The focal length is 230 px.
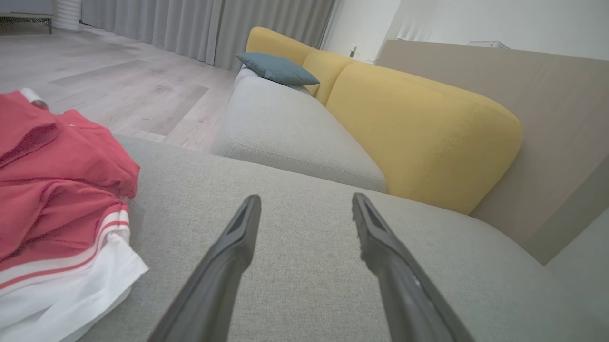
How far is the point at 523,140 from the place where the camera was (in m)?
0.735

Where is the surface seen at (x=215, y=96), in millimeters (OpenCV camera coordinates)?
(-801, -765, 2067)

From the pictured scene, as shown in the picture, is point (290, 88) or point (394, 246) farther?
point (290, 88)

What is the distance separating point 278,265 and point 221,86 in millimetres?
2558

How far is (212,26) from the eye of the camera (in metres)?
3.052

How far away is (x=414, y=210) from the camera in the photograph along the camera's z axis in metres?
0.527

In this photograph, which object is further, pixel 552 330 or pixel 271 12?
pixel 271 12

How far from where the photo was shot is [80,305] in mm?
149

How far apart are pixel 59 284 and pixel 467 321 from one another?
0.421m

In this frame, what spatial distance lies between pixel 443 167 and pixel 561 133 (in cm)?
35.1

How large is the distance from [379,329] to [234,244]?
0.235 m

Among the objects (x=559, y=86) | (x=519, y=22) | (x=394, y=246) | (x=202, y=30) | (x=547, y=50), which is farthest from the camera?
(x=202, y=30)

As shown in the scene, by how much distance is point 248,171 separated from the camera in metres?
0.431

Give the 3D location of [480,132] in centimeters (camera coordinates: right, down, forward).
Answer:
(50.1, -14.1, 65.1)

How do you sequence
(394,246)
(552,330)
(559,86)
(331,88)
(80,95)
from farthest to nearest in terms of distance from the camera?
1. (331,88)
2. (80,95)
3. (559,86)
4. (552,330)
5. (394,246)

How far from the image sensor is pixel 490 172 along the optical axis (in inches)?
28.70

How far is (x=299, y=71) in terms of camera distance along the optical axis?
1.729 m

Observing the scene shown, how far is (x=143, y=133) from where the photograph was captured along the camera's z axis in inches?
43.96

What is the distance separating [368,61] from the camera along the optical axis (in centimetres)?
189.2

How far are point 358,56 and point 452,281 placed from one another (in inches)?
85.44

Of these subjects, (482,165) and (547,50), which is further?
(547,50)

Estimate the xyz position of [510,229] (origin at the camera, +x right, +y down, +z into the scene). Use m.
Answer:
(0.660, 0.154, 0.724)

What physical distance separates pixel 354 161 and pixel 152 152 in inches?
21.86
